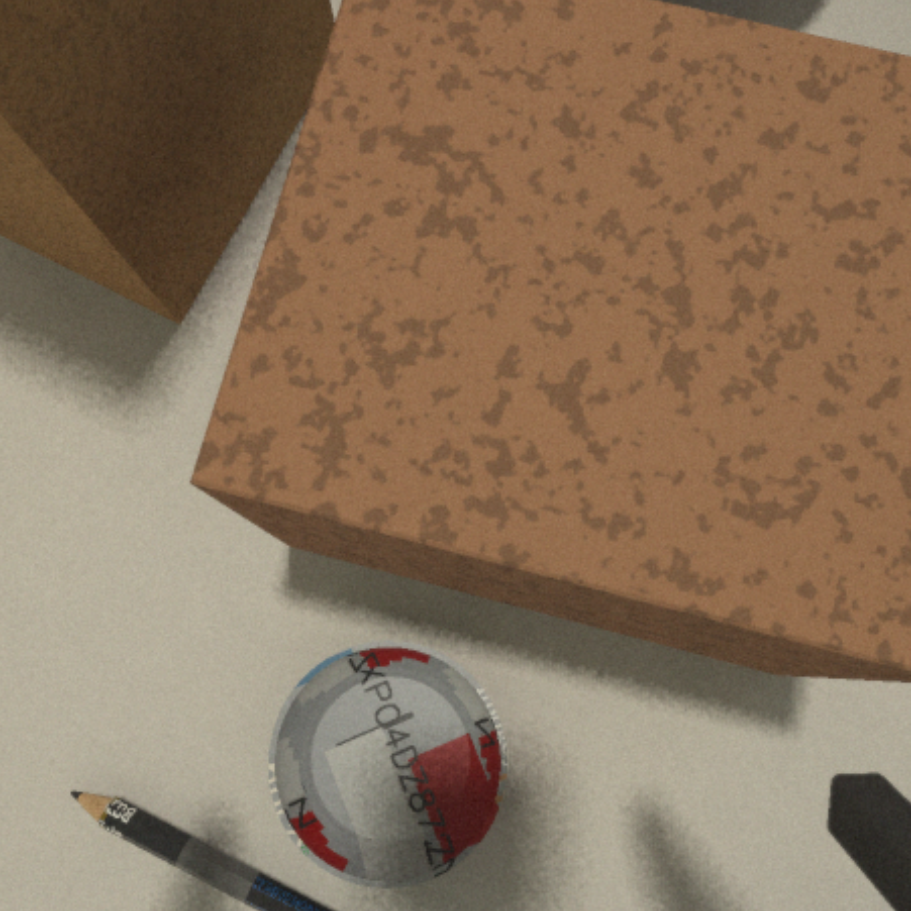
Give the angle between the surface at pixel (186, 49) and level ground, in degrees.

roughly 90 degrees

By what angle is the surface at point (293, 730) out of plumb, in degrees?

roughly 38 degrees

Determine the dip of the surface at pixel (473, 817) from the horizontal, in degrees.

roughly 52 degrees

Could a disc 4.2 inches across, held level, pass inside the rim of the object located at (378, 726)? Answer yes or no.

no

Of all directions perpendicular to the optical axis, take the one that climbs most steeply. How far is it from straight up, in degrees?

roughly 78 degrees

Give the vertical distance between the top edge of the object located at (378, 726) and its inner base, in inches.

roughly 0.4 inches

